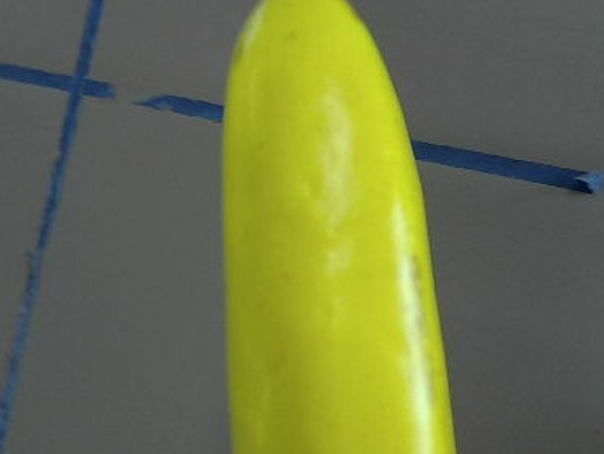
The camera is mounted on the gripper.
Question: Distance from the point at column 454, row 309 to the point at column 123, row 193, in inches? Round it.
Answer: approx. 8 in

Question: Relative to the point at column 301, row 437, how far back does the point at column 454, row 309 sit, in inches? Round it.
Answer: approx. 11 in

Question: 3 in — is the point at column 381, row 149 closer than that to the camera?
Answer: no

